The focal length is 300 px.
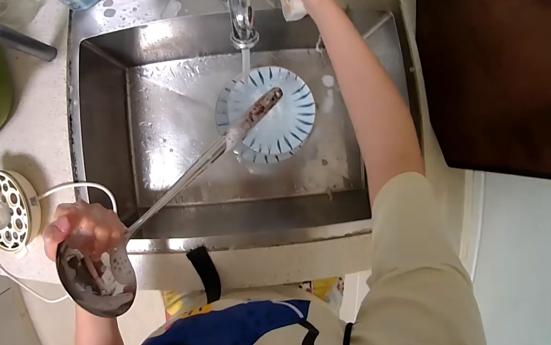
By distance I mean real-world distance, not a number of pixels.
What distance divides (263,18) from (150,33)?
265 millimetres

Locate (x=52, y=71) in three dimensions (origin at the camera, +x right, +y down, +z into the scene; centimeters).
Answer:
(-38.8, -17.9, 38.7)

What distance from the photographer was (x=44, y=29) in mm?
373

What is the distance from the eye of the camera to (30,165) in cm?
39.7

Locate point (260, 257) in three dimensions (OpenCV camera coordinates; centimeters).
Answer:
(-2.2, 13.4, 45.1)

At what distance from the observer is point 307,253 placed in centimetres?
45.6

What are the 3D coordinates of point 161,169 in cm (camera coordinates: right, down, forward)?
(-26.1, -0.5, 64.1)

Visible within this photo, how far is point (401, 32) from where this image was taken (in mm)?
456

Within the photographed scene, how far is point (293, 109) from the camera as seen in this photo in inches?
22.93

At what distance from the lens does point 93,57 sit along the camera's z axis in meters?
0.43

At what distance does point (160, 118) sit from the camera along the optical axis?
617mm

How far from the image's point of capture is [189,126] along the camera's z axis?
0.63 meters

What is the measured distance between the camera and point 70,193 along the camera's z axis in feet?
1.37

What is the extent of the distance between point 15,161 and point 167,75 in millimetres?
382

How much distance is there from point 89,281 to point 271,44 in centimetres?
59.9
